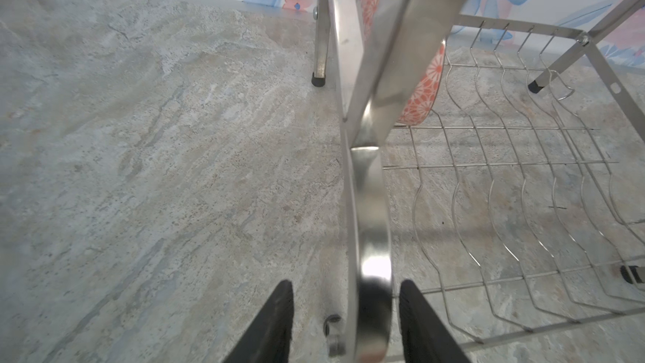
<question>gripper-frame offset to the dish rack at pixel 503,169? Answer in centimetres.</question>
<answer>It's 18.1 cm to the right, 6.0 cm down and 18.4 cm forward in the gripper's frame.</answer>
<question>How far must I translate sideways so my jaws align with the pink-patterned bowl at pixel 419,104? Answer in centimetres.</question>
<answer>Should be 4.9 cm to the right.</answer>
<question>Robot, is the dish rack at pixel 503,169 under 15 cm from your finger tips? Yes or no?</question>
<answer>No</answer>
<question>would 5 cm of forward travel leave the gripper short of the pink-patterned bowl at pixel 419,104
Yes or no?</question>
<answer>Yes</answer>
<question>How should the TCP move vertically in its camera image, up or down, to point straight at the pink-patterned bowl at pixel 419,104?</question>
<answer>Looks like up.</answer>
